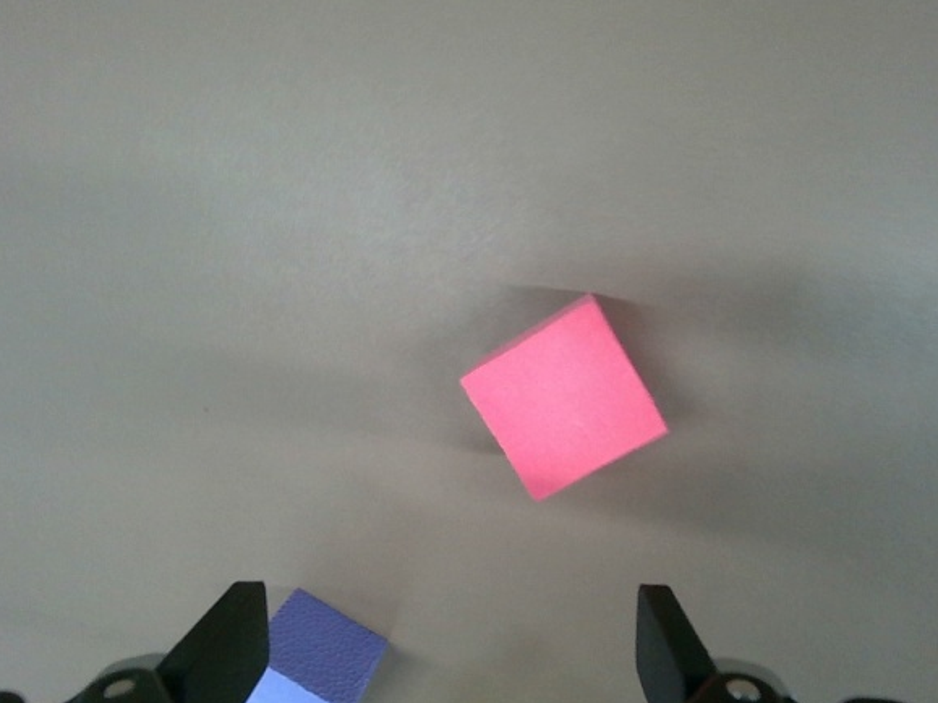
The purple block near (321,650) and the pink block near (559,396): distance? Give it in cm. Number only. 18.7
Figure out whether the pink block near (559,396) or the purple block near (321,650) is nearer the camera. pink block
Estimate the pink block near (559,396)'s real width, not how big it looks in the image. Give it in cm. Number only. 6.1
